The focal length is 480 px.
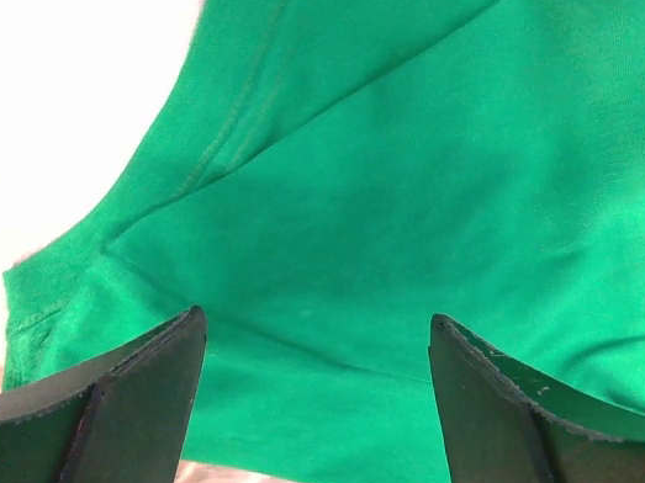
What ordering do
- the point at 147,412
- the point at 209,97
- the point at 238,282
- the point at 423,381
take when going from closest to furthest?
the point at 147,412, the point at 209,97, the point at 238,282, the point at 423,381

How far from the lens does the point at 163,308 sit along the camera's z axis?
6.94 inches

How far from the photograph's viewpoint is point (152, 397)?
4.22 inches

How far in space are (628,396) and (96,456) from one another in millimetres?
238

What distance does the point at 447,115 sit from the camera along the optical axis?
159 millimetres

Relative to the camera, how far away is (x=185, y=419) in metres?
0.132

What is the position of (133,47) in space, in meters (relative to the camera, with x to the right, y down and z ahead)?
(-0.053, -0.055, 0.140)

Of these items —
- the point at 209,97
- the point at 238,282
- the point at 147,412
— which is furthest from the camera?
the point at 238,282

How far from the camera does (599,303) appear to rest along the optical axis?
19.8cm

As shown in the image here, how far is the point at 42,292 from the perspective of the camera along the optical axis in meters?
0.168

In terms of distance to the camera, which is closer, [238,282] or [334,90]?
[334,90]

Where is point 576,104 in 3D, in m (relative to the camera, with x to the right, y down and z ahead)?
(0.086, -0.046, 0.162)

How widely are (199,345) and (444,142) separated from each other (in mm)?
103

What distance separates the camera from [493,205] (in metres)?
0.174

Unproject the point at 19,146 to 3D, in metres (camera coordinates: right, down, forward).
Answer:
(-0.091, -0.029, 0.147)

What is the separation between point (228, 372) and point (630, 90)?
17.9cm

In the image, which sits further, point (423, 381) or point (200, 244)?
point (423, 381)

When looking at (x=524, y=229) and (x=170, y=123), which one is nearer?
(x=170, y=123)

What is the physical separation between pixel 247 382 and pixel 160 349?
88 mm

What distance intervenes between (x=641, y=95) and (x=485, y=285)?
8.5cm

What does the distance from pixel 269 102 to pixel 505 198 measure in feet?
0.294

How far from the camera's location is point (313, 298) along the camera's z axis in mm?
182

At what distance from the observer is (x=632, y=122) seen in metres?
0.167
